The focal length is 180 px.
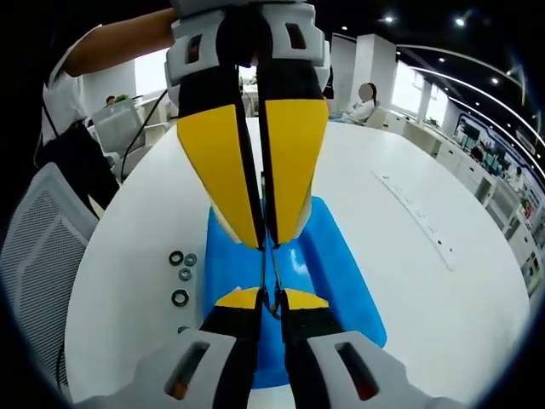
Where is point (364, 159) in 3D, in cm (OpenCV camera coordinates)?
(24.2, -12.9, 42.9)

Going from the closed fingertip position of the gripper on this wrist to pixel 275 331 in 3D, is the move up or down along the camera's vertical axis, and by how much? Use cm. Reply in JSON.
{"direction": "down", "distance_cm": 4.7}

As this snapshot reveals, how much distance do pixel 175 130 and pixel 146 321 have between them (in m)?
0.636

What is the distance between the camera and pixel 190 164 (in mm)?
349

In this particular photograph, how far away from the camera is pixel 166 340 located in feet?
0.361

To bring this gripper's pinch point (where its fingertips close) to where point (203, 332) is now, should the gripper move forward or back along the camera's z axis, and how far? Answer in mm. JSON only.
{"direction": "back", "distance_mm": 72}

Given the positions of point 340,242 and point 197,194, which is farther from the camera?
point 197,194

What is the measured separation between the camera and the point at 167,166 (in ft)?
1.127

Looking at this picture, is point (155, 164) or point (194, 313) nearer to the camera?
point (194, 313)

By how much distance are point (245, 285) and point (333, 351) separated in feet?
0.434

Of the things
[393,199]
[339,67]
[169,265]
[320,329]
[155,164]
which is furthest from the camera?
[339,67]

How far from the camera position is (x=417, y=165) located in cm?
47.4

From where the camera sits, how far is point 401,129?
219.3 cm

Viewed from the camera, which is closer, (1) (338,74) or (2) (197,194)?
(2) (197,194)

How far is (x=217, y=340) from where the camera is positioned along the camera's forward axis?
5.1cm

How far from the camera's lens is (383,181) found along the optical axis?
35.0 centimetres

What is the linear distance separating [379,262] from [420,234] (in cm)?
12.3

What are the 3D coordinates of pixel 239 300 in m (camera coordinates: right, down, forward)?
(-0.018, 0.049, 0.085)

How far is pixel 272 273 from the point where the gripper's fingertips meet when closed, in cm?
5.3

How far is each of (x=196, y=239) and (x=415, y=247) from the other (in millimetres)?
315

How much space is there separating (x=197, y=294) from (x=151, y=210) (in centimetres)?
16.6

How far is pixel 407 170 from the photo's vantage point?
0.420 m

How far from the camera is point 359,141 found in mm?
555

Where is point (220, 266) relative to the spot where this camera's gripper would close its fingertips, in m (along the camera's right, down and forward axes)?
(-0.055, -0.007, 0.033)

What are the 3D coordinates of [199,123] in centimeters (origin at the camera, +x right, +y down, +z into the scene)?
(-2.4, -2.7, 4.9)

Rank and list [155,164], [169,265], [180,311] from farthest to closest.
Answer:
[155,164]
[169,265]
[180,311]

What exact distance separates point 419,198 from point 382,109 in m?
3.636
